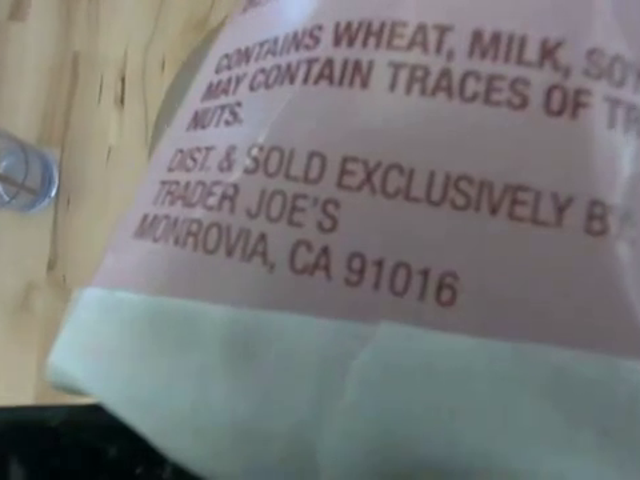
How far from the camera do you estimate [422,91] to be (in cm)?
6.6

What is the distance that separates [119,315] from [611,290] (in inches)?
2.86

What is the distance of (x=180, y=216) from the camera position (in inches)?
2.80

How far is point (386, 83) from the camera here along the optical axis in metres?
0.07

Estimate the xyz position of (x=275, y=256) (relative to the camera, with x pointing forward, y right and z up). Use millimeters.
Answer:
(65, -7, -3)

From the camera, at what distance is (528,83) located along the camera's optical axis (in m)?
0.07

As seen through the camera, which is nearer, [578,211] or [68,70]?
[578,211]

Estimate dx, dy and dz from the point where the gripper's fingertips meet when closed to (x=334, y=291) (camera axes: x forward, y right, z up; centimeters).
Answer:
(-4.7, -0.8, 1.3)

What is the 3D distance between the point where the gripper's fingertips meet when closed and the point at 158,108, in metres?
0.36

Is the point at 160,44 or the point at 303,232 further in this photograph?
the point at 160,44

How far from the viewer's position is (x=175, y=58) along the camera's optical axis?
15.74 inches

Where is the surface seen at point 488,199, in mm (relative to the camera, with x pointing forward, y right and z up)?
(63, 24, 6)

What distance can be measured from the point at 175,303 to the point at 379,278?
31 mm

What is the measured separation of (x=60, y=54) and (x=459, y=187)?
1.528 feet

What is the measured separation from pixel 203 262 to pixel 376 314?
1.09 inches

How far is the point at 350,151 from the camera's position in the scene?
0.216 ft

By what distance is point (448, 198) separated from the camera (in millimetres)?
63

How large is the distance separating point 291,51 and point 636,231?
60 mm

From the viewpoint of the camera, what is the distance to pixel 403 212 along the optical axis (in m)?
0.06

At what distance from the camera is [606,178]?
0.206ft

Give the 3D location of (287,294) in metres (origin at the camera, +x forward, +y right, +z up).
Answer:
(0.063, -0.005, -0.008)

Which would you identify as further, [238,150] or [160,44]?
[160,44]

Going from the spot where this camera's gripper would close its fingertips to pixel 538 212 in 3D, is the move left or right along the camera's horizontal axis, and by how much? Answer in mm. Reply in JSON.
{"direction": "right", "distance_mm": 21}

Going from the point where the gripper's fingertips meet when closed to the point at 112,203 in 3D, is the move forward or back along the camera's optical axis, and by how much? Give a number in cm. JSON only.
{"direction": "forward", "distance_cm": 28.3}
